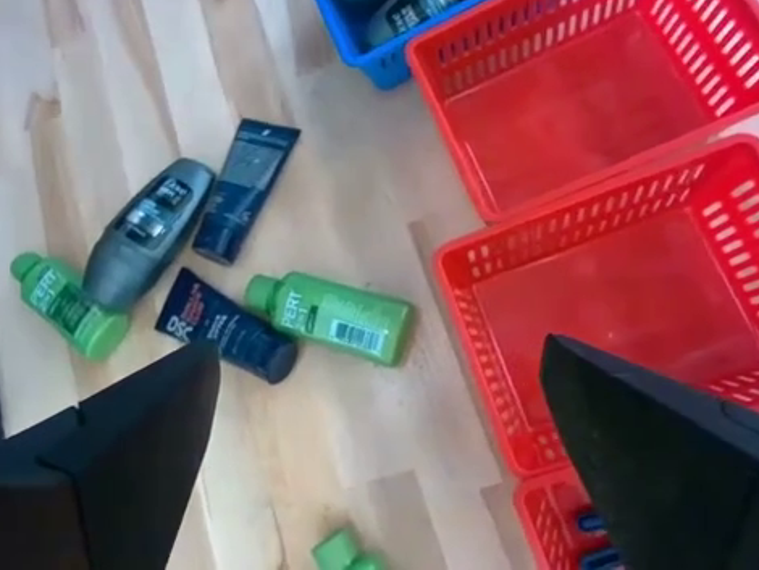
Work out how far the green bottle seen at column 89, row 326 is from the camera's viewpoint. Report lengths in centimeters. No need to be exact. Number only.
34
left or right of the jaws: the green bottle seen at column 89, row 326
left
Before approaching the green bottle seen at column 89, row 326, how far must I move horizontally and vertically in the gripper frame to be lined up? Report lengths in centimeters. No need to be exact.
left: 18 / down: 9
